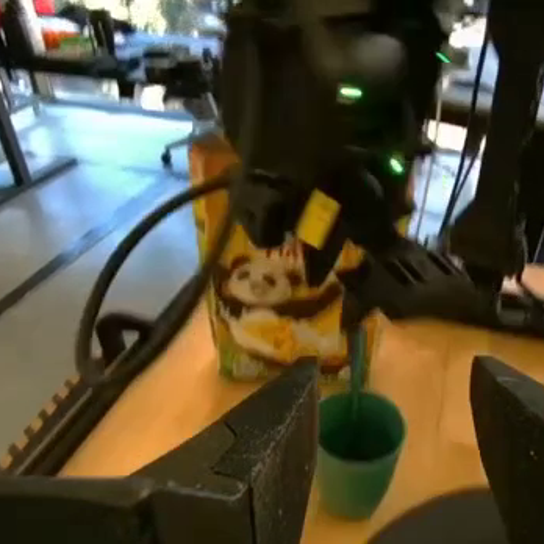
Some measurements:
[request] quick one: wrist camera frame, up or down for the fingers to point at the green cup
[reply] down
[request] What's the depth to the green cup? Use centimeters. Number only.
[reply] 44.9
